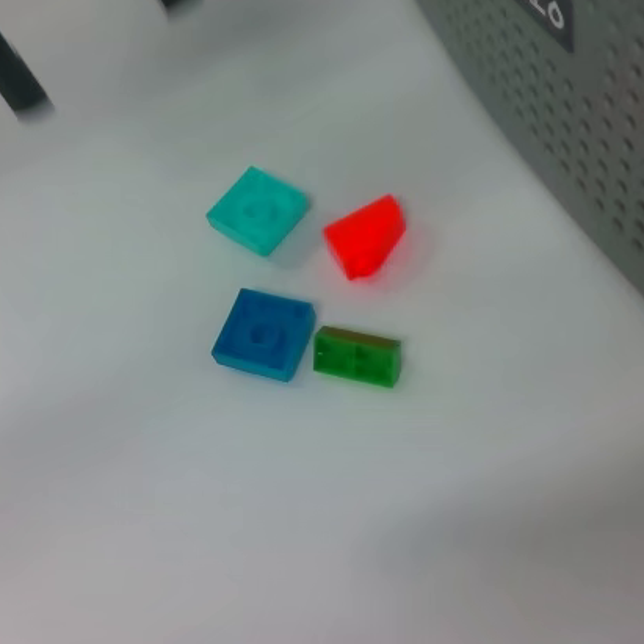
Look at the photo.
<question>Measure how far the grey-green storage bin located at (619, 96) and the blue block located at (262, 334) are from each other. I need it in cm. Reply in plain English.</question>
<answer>Straight-line distance, the grey-green storage bin located at (619, 96) to the blue block located at (262, 334): 15.6 centimeters.</answer>
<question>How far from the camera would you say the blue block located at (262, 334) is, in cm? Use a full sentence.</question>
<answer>The distance between the lens and the blue block located at (262, 334) is 36.9 centimeters.</answer>
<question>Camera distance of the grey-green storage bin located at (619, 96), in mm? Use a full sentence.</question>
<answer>The grey-green storage bin located at (619, 96) is at a depth of 283 millimeters.</answer>
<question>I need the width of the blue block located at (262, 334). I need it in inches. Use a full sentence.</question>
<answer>From the image, the width of the blue block located at (262, 334) is estimated at 1.3 inches.</answer>
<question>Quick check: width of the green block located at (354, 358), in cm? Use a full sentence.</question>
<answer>The green block located at (354, 358) is roughly 1.8 centimeters across.</answer>
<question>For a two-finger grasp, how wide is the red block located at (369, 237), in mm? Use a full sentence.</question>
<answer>The red block located at (369, 237) measures 23 millimeters across.</answer>
